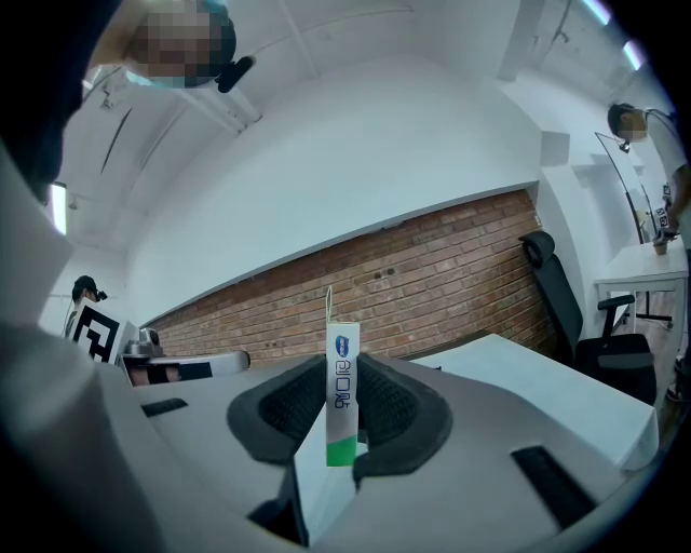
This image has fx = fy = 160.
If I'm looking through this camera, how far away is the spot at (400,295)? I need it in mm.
787 mm
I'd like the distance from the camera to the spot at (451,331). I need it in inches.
28.0 in
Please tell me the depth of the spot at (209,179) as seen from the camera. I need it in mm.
1032 mm
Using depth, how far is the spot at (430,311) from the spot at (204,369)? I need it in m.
0.846 m
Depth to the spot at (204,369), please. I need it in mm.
113 mm
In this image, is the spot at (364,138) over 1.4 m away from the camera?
nope
